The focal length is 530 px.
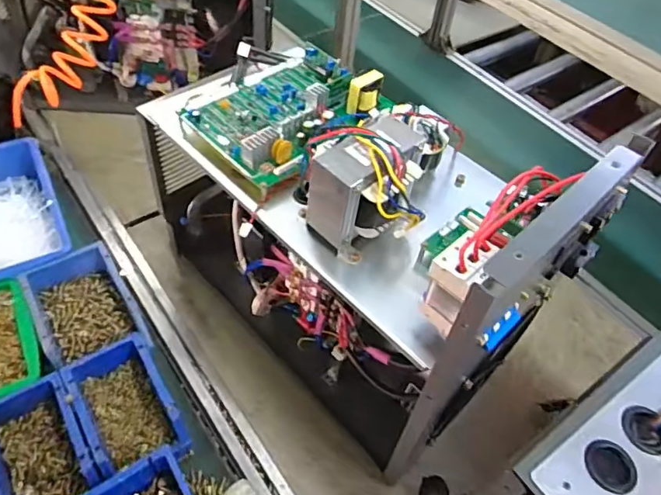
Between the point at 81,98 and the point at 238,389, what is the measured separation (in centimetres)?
73.0

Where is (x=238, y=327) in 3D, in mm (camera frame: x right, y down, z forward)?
(-143, 123, 834)

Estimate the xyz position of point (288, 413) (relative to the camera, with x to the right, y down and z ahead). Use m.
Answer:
(-0.059, 0.232, 0.760)

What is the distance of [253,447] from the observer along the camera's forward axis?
729 mm

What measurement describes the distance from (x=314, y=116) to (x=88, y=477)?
48.3 cm

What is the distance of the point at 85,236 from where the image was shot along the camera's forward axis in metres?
0.894

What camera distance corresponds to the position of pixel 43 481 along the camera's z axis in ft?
2.081

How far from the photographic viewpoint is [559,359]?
33.69 inches

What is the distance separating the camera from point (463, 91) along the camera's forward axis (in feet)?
4.490

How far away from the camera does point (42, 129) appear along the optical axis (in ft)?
3.488

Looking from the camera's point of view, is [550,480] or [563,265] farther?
[563,265]

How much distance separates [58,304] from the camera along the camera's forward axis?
2.487ft

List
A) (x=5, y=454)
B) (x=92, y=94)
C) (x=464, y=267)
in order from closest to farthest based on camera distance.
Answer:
(x=464, y=267) < (x=5, y=454) < (x=92, y=94)

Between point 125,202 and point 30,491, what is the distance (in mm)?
591

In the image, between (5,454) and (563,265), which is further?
(5,454)

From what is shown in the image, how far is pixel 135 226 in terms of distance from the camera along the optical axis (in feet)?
3.087

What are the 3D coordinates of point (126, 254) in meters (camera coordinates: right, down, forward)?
(-0.346, 0.008, 0.902)

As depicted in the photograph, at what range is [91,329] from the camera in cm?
74.7

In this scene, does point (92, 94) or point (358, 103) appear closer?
point (358, 103)

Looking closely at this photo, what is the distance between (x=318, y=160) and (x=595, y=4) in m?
0.883

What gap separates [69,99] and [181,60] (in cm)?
24.5

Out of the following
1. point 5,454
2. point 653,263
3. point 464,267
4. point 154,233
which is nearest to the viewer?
point 464,267

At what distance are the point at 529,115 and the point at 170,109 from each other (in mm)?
863
